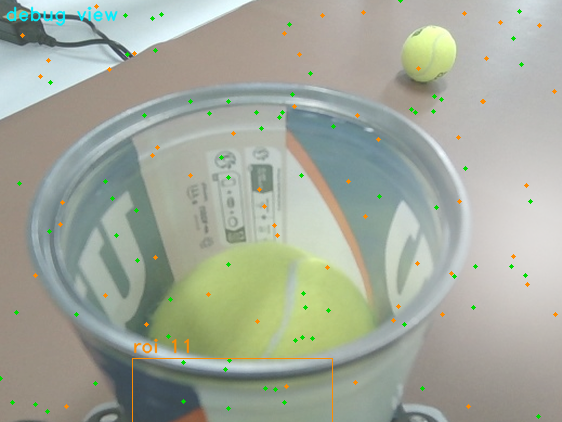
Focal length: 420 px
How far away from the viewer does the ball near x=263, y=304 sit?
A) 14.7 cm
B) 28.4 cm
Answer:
A)
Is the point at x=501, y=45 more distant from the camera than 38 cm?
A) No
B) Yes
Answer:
B)
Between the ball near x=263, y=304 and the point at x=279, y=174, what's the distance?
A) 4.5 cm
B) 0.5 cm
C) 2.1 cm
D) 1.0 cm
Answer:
A)
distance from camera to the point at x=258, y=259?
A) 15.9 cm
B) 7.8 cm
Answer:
A)
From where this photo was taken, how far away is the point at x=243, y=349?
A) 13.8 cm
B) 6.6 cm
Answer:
A)
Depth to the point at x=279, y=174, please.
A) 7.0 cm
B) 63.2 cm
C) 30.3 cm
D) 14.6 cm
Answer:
D)
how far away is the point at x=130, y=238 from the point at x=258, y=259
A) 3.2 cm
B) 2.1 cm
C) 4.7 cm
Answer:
C)
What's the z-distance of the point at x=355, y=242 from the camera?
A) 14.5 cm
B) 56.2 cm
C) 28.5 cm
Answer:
A)
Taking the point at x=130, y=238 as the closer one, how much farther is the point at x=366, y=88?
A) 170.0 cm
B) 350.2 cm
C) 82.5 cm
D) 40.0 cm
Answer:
D)
